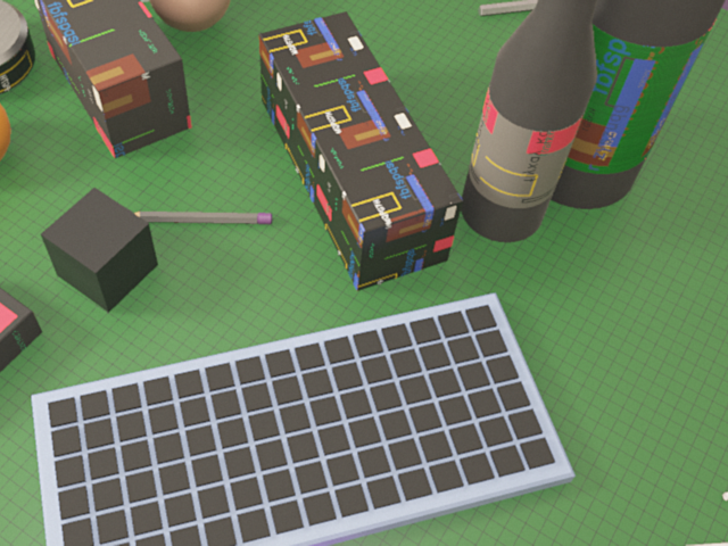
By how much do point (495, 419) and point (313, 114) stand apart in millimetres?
231

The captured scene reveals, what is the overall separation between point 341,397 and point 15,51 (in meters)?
0.37

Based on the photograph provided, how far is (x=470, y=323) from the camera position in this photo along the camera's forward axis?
0.58 metres

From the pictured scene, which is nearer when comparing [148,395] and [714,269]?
[148,395]

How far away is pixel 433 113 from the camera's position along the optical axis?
0.70 metres

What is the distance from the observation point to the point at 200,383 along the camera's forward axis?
1.790 feet

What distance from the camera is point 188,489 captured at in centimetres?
51.2

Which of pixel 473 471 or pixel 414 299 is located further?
pixel 414 299

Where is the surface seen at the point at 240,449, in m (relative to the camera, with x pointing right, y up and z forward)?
(-0.072, -0.103, 0.524)

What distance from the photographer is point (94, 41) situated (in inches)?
24.56

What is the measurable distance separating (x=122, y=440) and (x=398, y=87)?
1.164 ft

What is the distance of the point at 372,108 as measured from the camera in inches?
23.92

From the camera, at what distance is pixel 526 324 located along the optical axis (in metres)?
0.60

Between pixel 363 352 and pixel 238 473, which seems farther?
pixel 363 352

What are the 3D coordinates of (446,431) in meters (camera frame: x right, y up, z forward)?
(0.049, -0.095, 0.543)

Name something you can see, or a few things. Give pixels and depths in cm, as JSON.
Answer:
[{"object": "keyboard", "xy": [300, 437], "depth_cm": 53.1}, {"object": "block", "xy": [100, 248], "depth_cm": 55.8}]

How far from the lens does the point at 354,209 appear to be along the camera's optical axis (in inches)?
22.04

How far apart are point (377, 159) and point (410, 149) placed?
0.02 metres
